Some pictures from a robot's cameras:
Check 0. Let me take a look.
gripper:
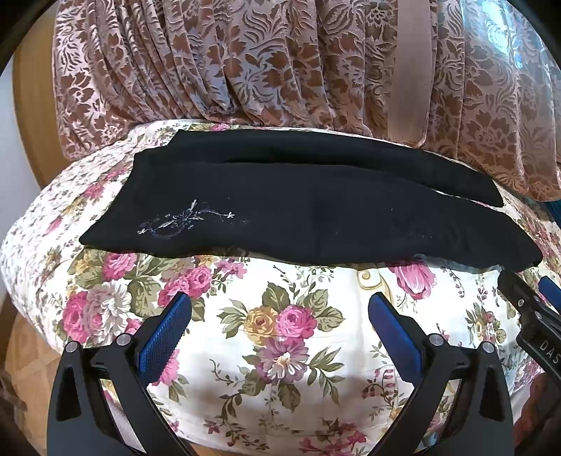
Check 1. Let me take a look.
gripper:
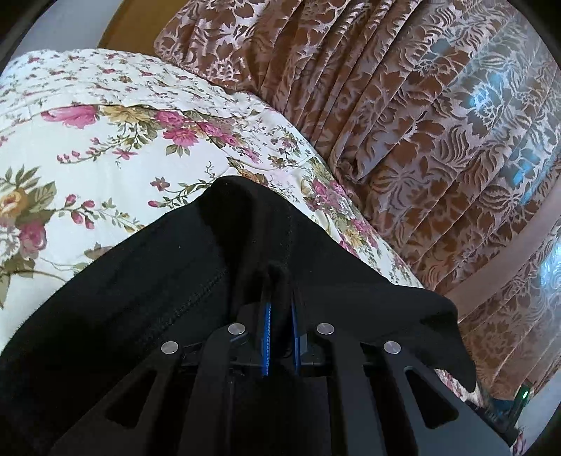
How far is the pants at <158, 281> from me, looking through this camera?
9.4 centimeters
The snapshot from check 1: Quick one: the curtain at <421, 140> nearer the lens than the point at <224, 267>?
Nope
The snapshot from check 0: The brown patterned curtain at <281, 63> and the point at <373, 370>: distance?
57.5 centimeters
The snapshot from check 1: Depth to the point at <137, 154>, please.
13.7 centimeters
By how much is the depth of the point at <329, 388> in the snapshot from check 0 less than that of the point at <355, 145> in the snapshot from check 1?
28.6 centimeters
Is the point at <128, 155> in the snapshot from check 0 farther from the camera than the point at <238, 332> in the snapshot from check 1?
Yep
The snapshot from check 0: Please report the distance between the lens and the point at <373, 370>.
13.9 centimeters
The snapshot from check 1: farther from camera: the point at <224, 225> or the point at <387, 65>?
The point at <387, 65>
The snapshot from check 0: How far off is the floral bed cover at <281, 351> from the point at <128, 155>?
57.6 centimeters
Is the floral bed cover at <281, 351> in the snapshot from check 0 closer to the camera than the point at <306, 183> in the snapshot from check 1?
Yep
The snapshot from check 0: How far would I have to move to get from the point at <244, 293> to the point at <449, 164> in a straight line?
52.4 centimeters
